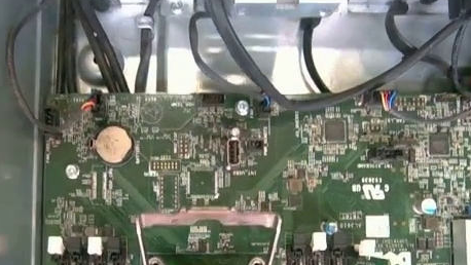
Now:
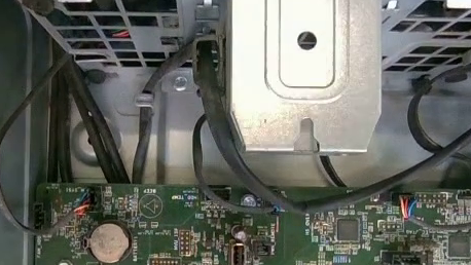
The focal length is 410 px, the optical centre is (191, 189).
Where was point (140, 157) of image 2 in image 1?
[141, 73]
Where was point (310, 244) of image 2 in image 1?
[300, 145]
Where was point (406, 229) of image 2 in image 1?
[389, 130]
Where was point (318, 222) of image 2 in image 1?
[307, 124]
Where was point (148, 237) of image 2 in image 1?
[150, 141]
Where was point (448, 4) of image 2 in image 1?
out of view
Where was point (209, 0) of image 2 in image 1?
out of view
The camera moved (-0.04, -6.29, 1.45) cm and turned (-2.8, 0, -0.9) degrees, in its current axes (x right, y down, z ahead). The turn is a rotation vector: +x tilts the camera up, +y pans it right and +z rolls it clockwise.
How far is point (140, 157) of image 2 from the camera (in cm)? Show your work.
Match in image 1: (141, 73)
Lens distortion: small
Corrected for the turn = (141, 73) rotated by (2.8, 0, 0.9) degrees = (142, 50)
Disparity in y = 50 - 157 = -107 px
Pixels from centre = 50 - 189 = -139 px
Depth = (focal length * move down - pixels from centre * move ahead) / disparity = (410 * (-6.29) - (-139) * 1.45) / (-107) = (-2578.9 - (-201.55)) / (-107) = -2377.35 / (-107) = 22.2 cm
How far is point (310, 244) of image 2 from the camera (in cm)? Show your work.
Match in image 1: (300, 145)
Lens distortion: small
Corrected for the turn = (300, 145) rotated by (2.8, 0, 0.9) degrees = (302, 126)
Disparity in y = 126 - 244 = -118 px
Pixels from centre = 126 - 189 = -63 px
Depth = (focal length * move down - pixels from centre * move ahead) / disparity = (410 * (-6.29) - (-63) * 1.45) / (-118) = (-2578.9 - (-91.35)) / (-118) = -2487.55 / (-118) = 21.1 cm
